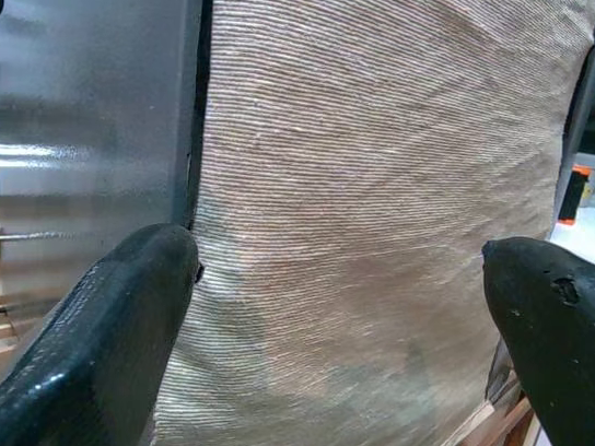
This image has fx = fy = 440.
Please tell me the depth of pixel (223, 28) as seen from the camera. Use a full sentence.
The z-distance from the camera to pixel (223, 28) is 141 mm.
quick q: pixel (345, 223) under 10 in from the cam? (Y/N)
Y
